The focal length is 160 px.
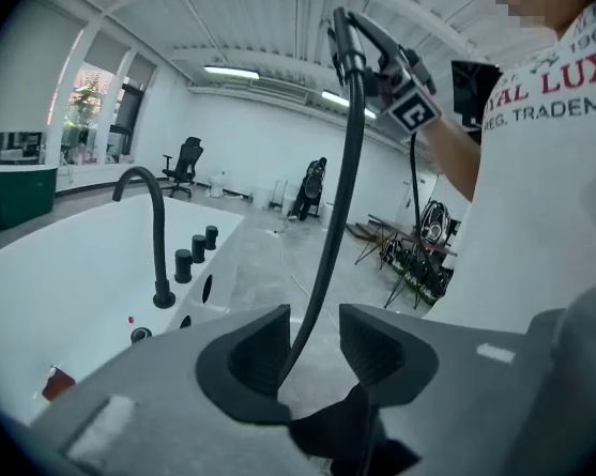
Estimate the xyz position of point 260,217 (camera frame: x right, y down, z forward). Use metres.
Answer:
(-0.688, -0.369, 2.906)

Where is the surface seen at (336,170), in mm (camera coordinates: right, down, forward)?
(959, -1701, 3765)

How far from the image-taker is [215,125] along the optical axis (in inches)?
127.31

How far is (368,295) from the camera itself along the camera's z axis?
1581mm

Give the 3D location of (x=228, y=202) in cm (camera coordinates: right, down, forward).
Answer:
(-146.1, -72.3, 320.0)

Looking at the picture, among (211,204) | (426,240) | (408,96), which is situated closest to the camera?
(408,96)

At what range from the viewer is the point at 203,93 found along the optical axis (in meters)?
2.873

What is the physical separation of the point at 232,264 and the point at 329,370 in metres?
0.860

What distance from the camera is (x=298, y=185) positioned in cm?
389.1

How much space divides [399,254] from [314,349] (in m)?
2.125

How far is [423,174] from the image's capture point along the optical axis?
372.9 cm

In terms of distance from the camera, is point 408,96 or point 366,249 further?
point 366,249

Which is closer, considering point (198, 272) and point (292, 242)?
point (198, 272)

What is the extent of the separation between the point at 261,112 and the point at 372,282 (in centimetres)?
421.1

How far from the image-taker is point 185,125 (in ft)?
10.315

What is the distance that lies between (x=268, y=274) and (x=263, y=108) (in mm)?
3845

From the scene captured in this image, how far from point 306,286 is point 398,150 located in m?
4.270

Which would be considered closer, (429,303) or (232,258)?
(232,258)

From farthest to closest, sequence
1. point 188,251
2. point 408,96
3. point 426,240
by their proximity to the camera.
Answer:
point 426,240
point 188,251
point 408,96

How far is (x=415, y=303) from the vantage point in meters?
1.575

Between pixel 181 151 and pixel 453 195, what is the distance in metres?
5.071

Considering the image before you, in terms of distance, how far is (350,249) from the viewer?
267.4 cm

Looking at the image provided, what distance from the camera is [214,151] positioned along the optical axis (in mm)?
3478
